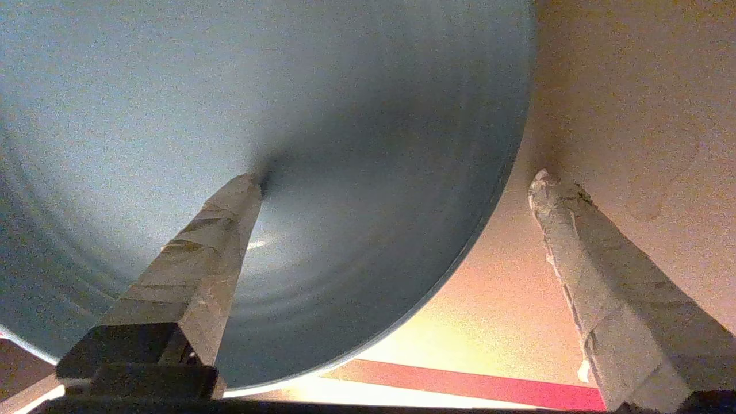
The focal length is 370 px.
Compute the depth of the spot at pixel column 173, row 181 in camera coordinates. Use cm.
13.3 cm
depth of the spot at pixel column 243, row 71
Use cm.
12.5 cm
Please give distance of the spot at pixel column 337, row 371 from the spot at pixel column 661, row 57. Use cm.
15.0 cm
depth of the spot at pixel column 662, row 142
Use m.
0.115 m
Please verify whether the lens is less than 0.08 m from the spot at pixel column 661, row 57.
no
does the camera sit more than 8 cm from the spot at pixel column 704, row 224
yes
